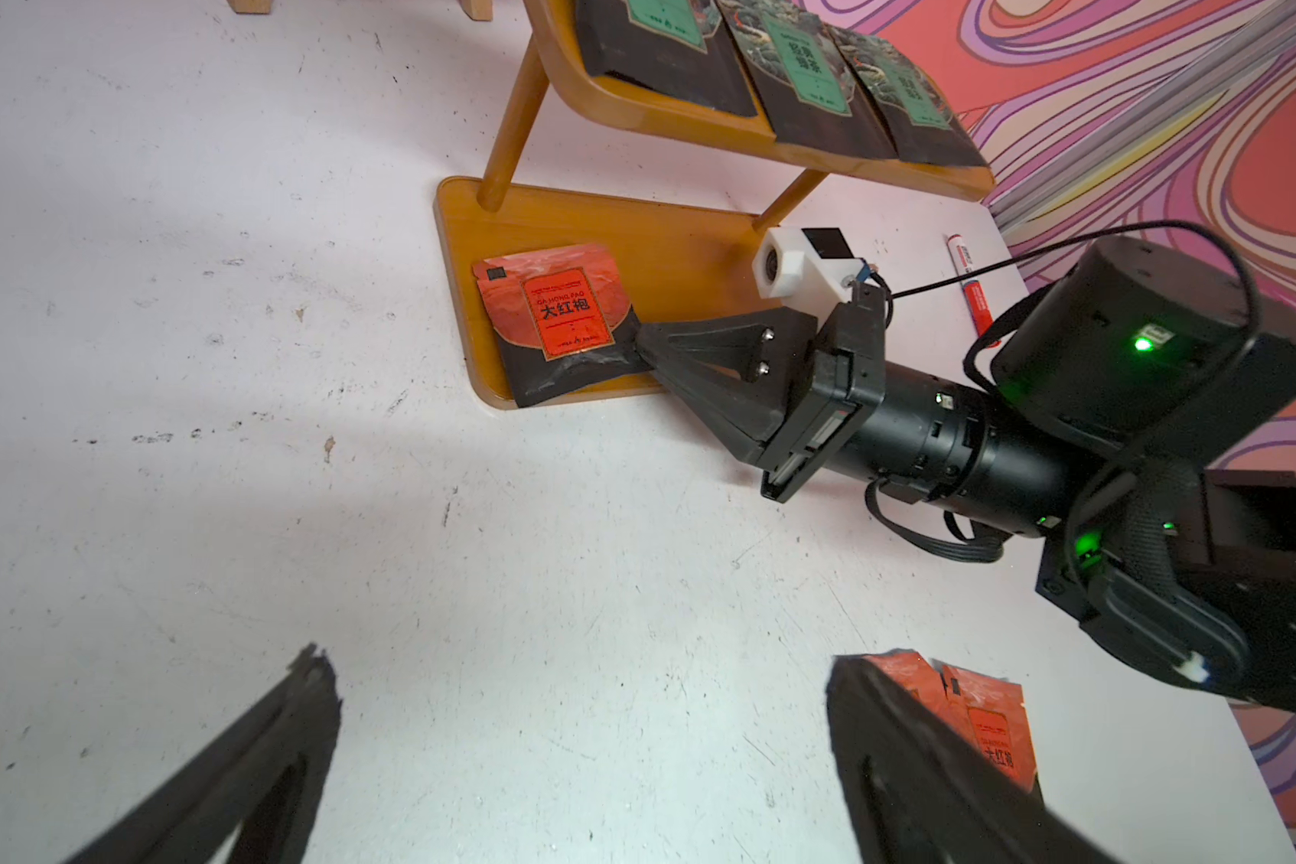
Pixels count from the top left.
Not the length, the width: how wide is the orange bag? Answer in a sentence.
The span of the orange bag from edge to edge is 7.5 centimeters.
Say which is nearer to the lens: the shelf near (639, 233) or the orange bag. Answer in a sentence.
In the comparison between the shelf and the orange bag, the closer to the camera is the orange bag.
